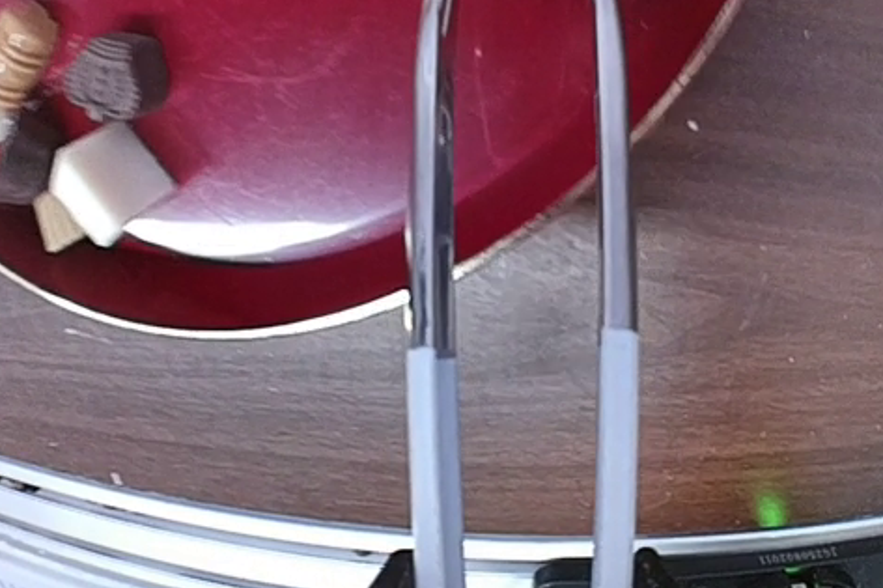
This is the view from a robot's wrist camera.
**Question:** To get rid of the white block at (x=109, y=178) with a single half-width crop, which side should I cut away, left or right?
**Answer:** Left

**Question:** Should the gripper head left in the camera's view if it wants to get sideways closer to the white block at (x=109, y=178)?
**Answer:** Yes

